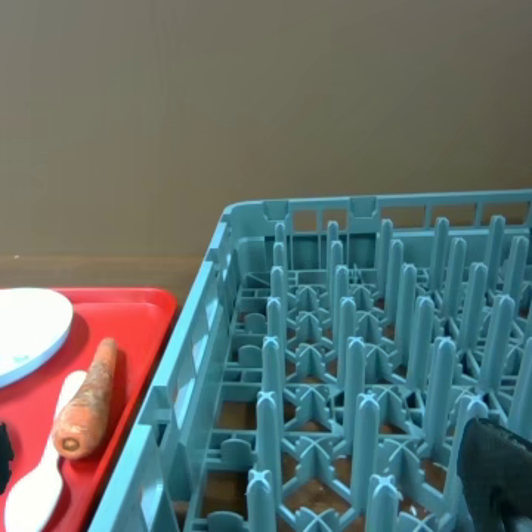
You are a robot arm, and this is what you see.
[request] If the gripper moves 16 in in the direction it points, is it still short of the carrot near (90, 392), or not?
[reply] no
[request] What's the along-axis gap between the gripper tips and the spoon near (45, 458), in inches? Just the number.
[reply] 7.0
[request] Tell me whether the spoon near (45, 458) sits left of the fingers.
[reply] yes
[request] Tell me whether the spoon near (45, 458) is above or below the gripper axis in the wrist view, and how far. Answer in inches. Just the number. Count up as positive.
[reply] -7.6
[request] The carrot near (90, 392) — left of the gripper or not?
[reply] yes
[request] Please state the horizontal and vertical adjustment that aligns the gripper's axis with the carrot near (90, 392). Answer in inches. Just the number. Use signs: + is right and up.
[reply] -4.3, -6.6
